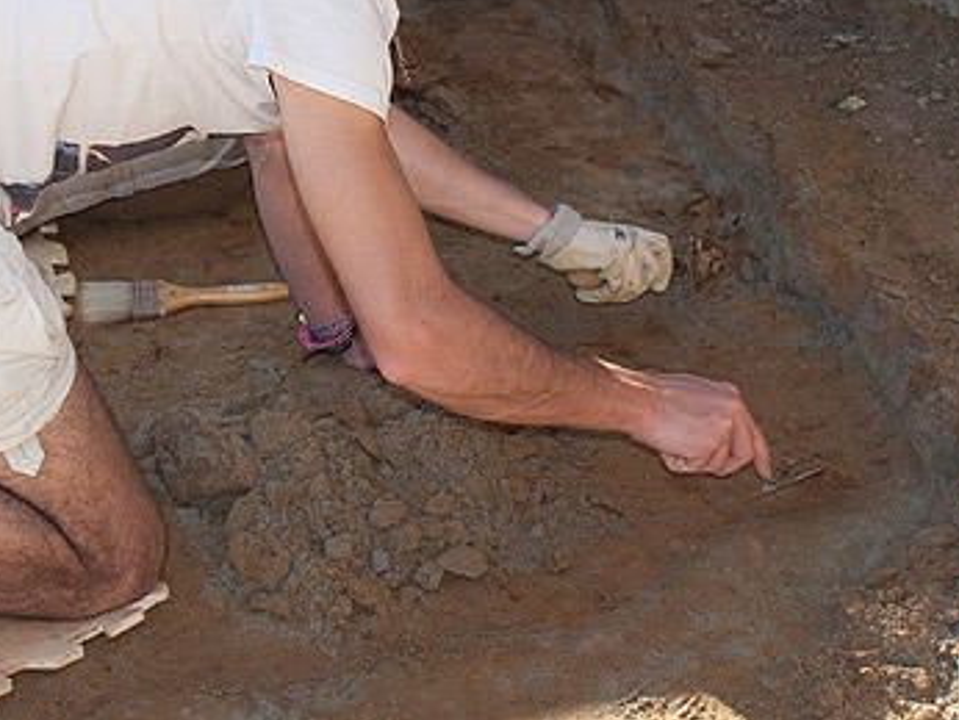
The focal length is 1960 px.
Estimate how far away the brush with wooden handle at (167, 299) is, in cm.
325.8
